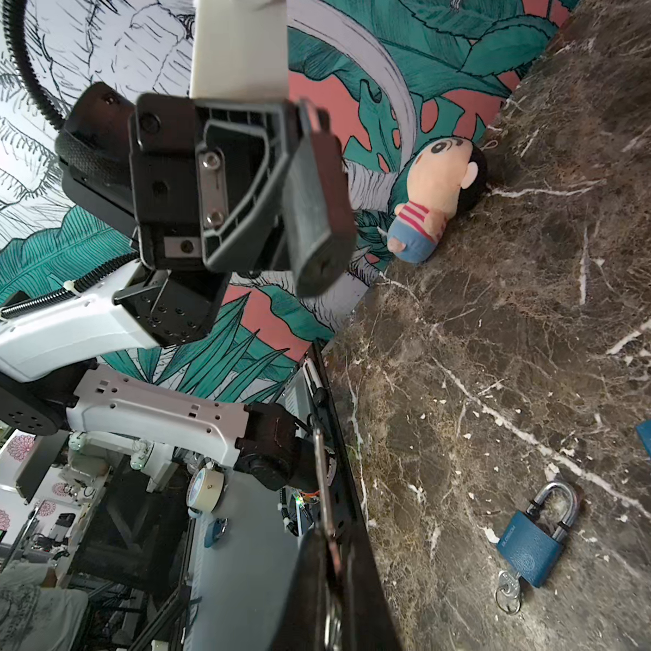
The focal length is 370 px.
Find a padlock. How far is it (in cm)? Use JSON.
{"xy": [527, 547], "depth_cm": 27.1}
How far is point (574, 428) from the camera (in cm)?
29.4
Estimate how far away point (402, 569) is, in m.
0.368
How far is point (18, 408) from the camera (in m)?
0.368
